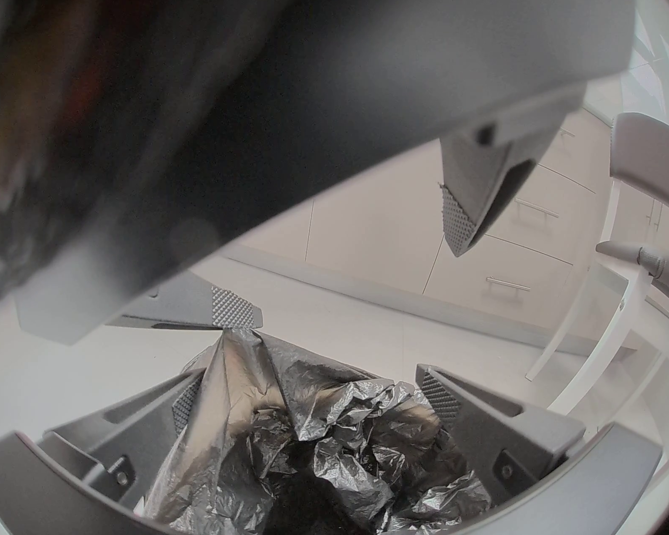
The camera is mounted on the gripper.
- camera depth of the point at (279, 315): 60 centimeters
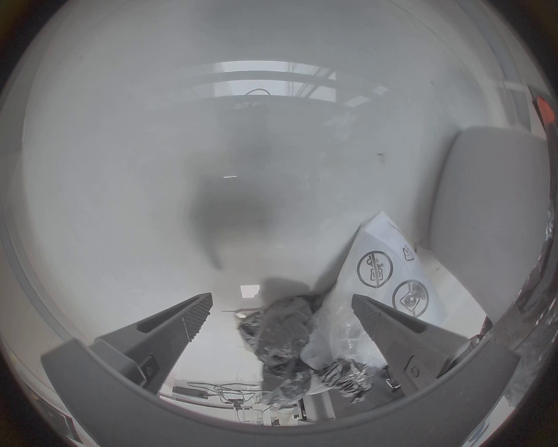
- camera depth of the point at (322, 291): 14 centimeters
